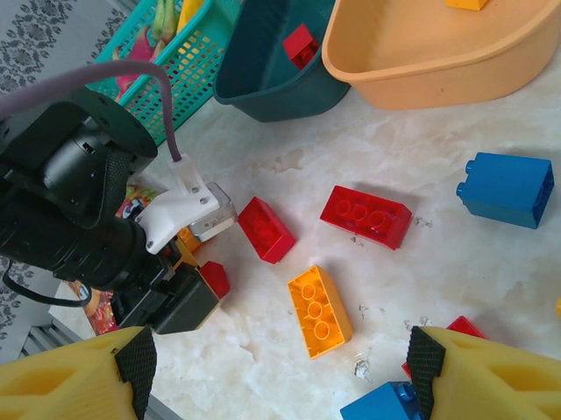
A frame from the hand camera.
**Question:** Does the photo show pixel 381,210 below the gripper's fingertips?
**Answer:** Nope.

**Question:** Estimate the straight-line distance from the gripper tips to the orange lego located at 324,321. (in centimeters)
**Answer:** The orange lego located at 324,321 is 16.7 cm away.

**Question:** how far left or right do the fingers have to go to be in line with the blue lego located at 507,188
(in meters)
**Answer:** It comes to 0.129 m right.

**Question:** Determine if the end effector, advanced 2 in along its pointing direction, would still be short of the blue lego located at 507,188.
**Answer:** yep

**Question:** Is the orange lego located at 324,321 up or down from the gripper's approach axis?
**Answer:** It's down in the gripper's frame.

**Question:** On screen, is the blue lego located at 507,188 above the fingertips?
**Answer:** Yep.

